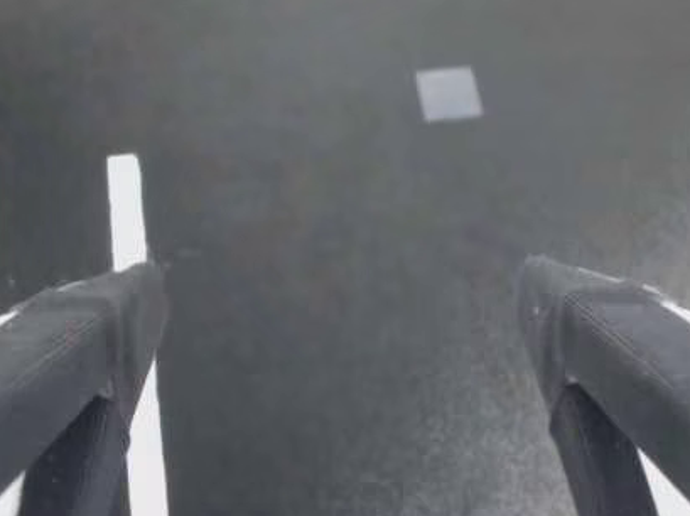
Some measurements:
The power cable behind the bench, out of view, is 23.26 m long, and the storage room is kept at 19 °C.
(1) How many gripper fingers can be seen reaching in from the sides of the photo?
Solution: There are two gripper fingers in view.
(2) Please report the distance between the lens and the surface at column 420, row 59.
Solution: 31.8 centimeters
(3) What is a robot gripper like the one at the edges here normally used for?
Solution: Grasping and holding objects
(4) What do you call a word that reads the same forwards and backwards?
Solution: It is called a palindrome.
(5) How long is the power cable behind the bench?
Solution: 23.26 m
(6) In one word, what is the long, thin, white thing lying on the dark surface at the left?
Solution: Strip
